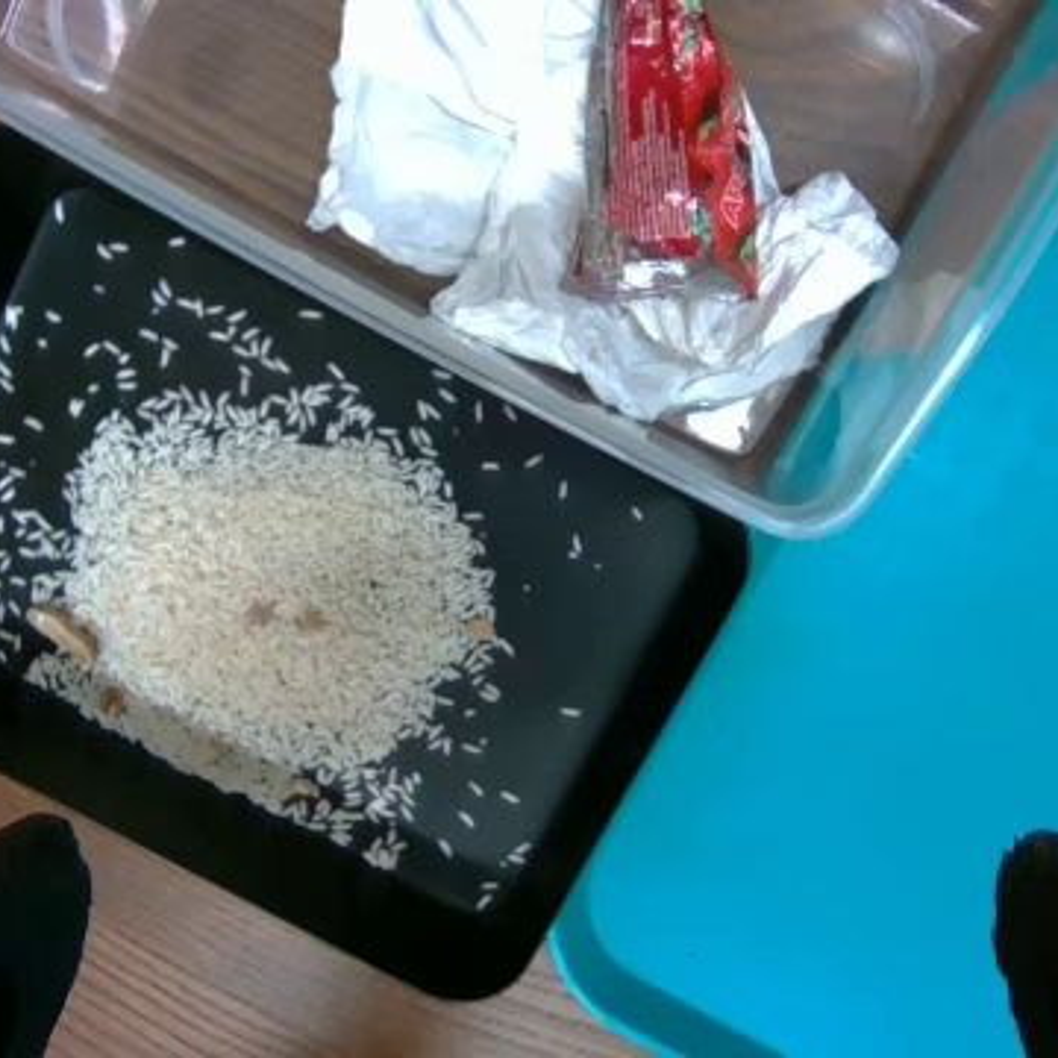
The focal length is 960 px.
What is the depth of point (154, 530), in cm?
32.7
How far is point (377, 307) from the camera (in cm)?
25.5
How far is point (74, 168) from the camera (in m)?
0.31
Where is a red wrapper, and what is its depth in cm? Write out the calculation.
Pixel: (665, 239)
Edge pixels: (586, 148), (747, 148)
Span in pixels = 747 - 586 = 161 px
Physical span ≈ 4.7 cm
Distance = focal length * physical span / span in pixels = 960 * 4.7 / 161 = 28.0 cm
